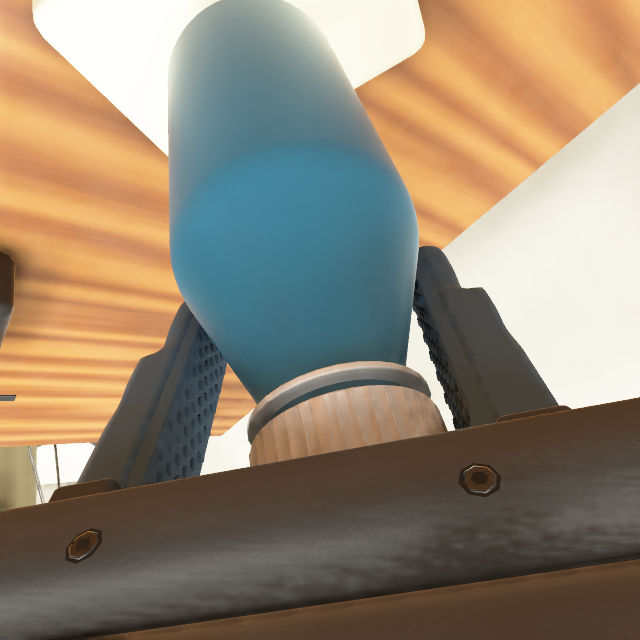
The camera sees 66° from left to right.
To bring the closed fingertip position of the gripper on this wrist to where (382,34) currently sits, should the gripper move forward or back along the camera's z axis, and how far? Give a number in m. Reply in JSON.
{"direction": "forward", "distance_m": 0.099}

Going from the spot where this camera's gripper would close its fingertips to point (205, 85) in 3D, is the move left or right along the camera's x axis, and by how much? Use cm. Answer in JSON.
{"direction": "left", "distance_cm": 2.9}

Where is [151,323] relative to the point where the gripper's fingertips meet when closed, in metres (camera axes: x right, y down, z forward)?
(-0.162, 0.010, 0.323)

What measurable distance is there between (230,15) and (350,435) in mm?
143

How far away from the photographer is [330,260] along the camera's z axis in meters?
0.097

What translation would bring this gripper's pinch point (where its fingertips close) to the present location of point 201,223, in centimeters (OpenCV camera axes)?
(-2.4, -1.5, -4.6)

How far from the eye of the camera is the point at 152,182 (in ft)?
1.084

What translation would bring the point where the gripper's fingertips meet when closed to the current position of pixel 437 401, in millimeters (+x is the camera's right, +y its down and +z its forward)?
(279, 199, 1003)

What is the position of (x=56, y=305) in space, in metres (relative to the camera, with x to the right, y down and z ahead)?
(-0.223, -0.012, 0.414)

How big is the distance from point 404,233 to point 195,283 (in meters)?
0.049

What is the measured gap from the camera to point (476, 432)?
0.064 metres

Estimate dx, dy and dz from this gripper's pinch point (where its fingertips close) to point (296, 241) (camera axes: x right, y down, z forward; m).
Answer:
(-0.003, -0.009, -0.055)

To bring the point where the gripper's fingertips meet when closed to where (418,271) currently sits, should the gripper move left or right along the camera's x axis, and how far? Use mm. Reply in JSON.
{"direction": "right", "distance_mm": 28}

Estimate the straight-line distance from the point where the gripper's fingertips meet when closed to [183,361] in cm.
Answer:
4.8

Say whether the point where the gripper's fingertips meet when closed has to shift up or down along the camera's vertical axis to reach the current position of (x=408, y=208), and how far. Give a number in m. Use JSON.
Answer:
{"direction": "up", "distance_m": 0.020}

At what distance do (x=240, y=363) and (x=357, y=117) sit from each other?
71 mm

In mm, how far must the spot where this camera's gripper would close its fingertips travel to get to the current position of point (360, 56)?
171

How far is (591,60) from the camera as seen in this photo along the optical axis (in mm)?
342

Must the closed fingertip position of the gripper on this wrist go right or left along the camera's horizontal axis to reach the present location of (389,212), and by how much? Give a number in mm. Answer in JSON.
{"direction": "right", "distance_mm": 17}

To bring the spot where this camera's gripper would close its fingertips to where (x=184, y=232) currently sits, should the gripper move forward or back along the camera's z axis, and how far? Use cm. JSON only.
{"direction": "back", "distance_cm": 4.2}
